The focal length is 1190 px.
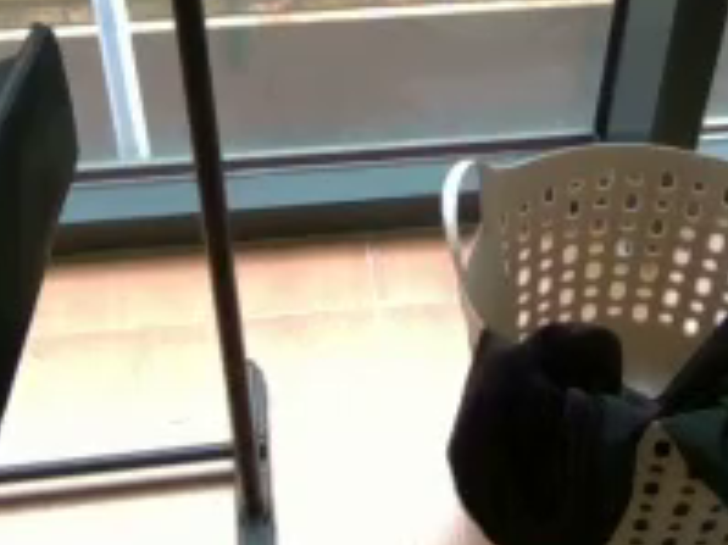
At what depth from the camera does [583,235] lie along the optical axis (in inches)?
39.49

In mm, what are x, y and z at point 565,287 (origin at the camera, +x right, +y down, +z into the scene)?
(175, 12, 1020)

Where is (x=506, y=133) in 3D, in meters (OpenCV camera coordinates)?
(0.173, -0.168, 1.412)

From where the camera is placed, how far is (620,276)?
1.02 m

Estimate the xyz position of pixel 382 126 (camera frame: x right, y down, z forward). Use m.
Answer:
(0.023, -0.173, 1.385)

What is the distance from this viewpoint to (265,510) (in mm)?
938

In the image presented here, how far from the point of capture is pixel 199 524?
3.160 feet

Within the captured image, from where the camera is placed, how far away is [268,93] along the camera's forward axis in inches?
52.22

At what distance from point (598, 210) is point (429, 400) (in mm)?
230

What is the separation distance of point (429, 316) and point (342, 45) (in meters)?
0.34

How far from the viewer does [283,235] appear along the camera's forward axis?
1249mm

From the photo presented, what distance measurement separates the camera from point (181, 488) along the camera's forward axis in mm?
984

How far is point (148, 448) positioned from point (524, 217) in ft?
1.20

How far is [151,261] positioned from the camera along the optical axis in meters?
1.18

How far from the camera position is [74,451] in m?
1.00
